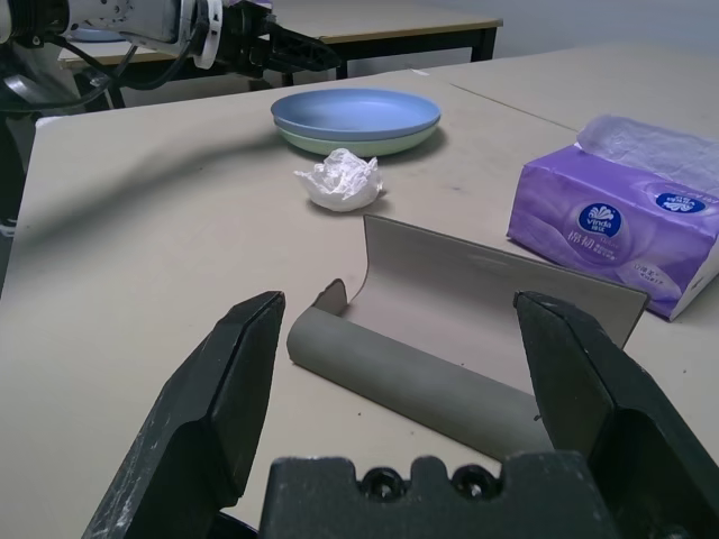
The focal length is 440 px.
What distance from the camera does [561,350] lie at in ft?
0.317

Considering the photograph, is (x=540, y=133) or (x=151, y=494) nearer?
(x=151, y=494)

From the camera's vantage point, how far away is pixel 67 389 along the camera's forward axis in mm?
224

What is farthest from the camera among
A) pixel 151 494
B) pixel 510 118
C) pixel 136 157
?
pixel 510 118

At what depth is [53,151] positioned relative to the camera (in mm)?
485

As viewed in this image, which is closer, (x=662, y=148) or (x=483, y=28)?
(x=662, y=148)

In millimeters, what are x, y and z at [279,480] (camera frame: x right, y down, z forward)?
(-10, 29, 61)

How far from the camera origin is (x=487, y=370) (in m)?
0.237

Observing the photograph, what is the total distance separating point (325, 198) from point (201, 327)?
0.499 feet

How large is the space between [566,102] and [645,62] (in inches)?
16.20

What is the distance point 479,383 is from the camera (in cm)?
19.9

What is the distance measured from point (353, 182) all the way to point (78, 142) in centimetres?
36.4

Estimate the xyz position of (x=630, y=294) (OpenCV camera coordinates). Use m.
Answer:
(0.131, 0.011, 0.207)

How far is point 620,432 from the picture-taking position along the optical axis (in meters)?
0.077

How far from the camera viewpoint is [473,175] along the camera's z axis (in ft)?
1.448

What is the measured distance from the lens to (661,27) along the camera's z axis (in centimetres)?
110.7

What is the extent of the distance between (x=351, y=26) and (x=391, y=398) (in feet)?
4.321

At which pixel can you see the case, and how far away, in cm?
(451, 337), 25.6 cm
